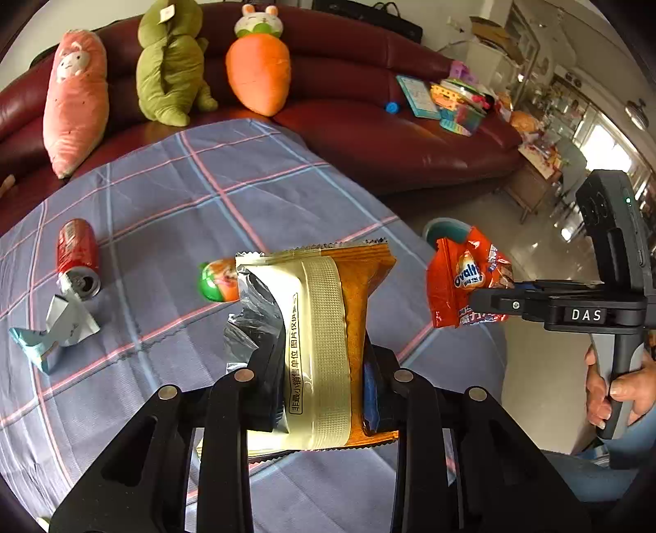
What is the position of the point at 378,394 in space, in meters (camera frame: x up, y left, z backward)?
(-0.040, -0.018, -0.071)

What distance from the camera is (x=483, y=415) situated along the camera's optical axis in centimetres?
5.2

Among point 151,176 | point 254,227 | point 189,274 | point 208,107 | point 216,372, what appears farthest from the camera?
point 208,107

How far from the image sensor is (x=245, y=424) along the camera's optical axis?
0.061 meters

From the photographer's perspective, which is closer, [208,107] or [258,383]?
[258,383]

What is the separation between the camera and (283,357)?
3.32 inches

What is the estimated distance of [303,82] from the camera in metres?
0.831

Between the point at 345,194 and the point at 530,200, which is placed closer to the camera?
the point at 345,194

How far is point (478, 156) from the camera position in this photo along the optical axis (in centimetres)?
98.9

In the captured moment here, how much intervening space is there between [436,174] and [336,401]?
90.2 centimetres

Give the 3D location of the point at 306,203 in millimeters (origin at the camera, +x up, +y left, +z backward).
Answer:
(89, 21, -348)

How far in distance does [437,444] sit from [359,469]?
0.577 ft

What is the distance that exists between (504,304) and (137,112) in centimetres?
99.3

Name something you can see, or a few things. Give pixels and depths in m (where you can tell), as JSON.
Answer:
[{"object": "light blue crumpled carton", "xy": [53, 332]}, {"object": "green-orange egg toy", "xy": [217, 279], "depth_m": 0.230}, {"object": "dark red sofa", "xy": [390, 143], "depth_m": 0.703}, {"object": "red can", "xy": [78, 254]}, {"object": "checked tablecloth", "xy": [204, 197], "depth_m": 0.324}, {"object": "gold-and-orange snack bag", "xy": [320, 328], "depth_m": 0.087}]

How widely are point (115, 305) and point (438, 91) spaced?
1.672m

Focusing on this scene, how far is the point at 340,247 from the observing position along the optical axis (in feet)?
0.364

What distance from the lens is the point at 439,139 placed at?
0.862m

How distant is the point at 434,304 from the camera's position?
0.168 m
